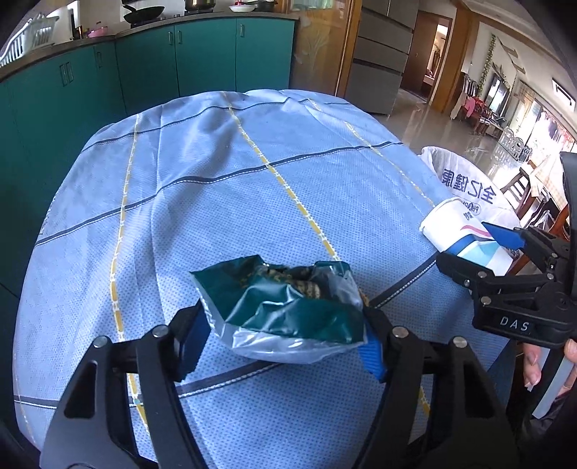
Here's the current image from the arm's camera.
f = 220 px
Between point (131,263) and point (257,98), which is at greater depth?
Point (257,98).
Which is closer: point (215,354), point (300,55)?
Point (215,354).
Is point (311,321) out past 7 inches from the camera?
No.
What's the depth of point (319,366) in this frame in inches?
4.3 inches.
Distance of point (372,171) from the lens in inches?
9.2 inches.
